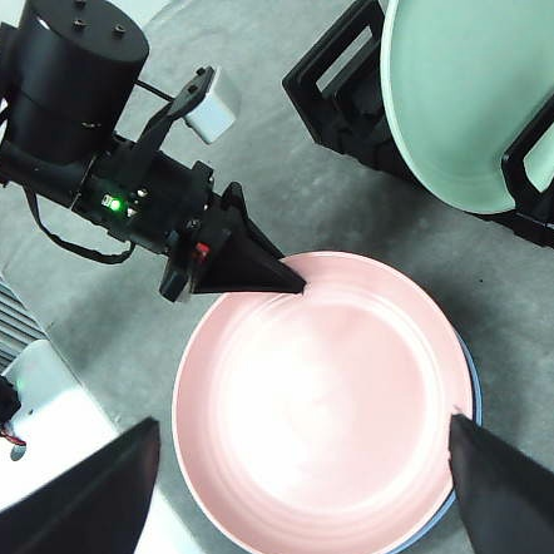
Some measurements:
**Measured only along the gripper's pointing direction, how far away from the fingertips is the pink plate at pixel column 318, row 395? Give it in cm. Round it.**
Around 25 centimeters forward.

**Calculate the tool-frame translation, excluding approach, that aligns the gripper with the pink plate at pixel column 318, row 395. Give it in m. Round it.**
Go 0.01 meters to the right and 0.14 meters down.

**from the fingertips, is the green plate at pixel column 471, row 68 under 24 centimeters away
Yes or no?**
no

